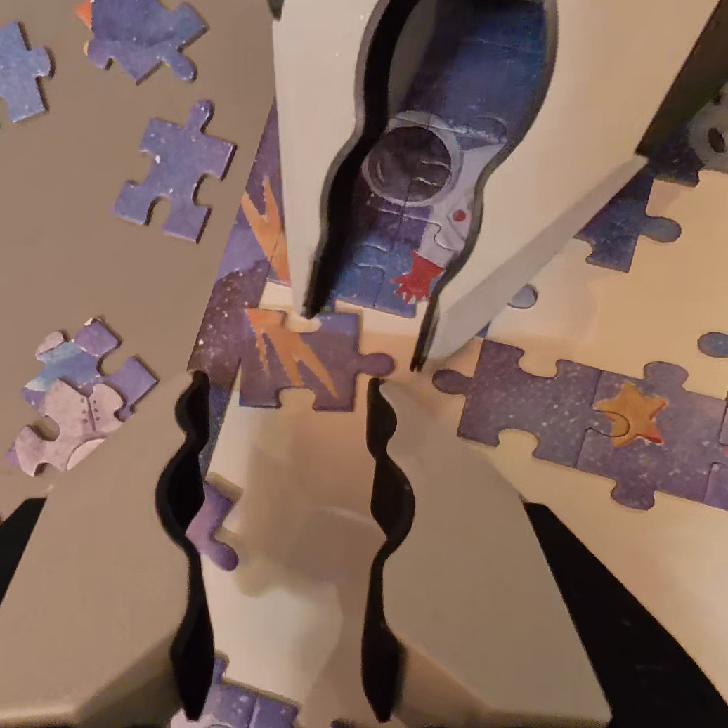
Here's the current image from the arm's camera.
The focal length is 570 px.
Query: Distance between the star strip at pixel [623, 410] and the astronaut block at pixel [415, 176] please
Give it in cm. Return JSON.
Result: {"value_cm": 8.6}
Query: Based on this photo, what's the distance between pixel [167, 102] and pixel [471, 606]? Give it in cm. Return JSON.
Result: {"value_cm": 16.7}
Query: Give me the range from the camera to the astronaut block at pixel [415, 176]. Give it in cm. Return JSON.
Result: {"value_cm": 17.2}
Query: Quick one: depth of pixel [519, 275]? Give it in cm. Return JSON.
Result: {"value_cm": 12.9}
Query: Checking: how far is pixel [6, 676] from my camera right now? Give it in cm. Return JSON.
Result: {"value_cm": 5.7}
